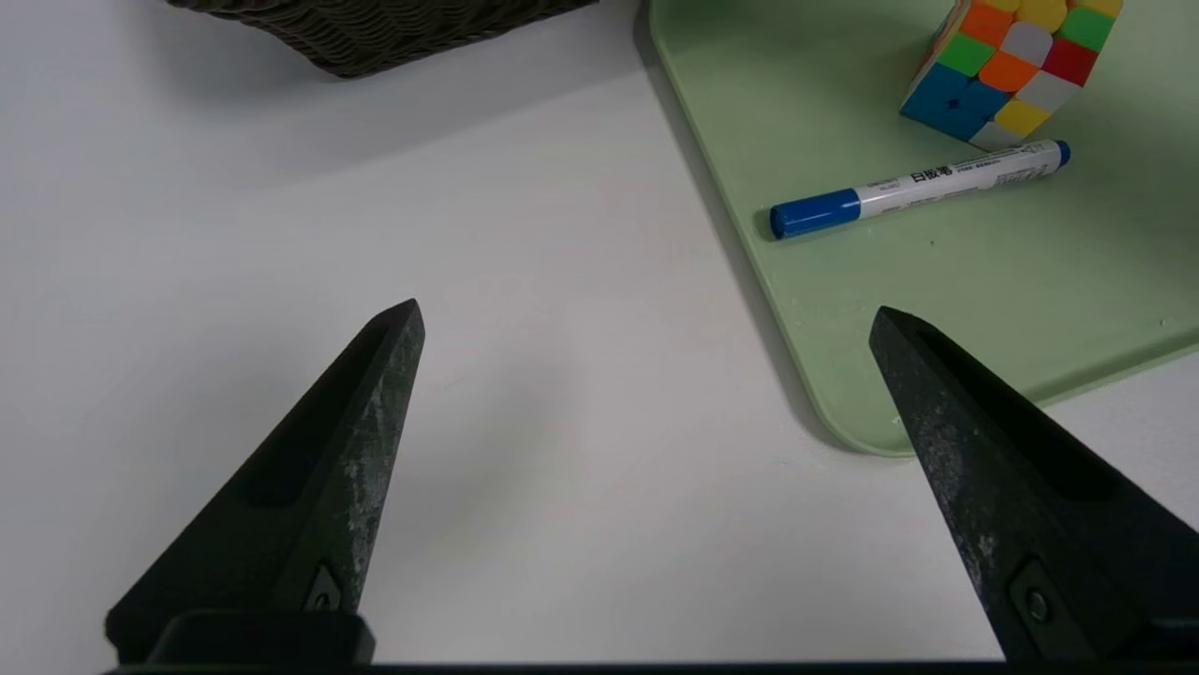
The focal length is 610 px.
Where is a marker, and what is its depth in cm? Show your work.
Pixel: (1013, 165)
Opposite edges: (770, 224), (1070, 151)
Apparent size = sqrt((1070 - 770)^2 + (224 - 151)^2) = 309 px
Real size ≈ 14.6 cm
Depth = focal length * real size / apparent size = 610 * 14.6 / 309 = 28.8 cm
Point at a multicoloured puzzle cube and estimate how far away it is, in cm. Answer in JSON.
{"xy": [1013, 52], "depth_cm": 24.6}
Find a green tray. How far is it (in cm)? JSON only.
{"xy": [1046, 265], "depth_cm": 28.2}
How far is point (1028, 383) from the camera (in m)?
0.270
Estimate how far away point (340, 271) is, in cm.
29.2
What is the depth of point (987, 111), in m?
0.276
